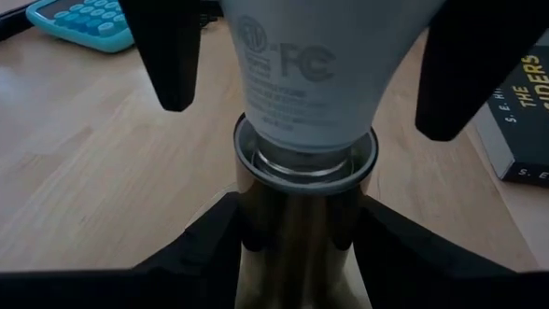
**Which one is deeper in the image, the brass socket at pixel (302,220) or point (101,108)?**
point (101,108)

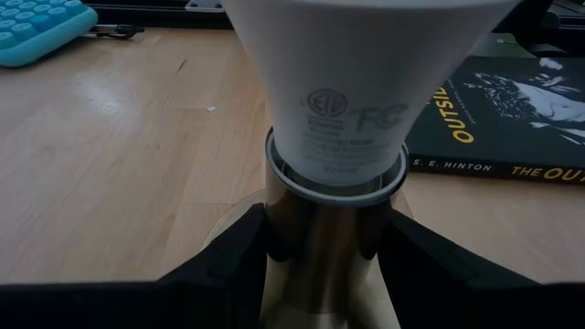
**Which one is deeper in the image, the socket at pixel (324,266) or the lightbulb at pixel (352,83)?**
socket

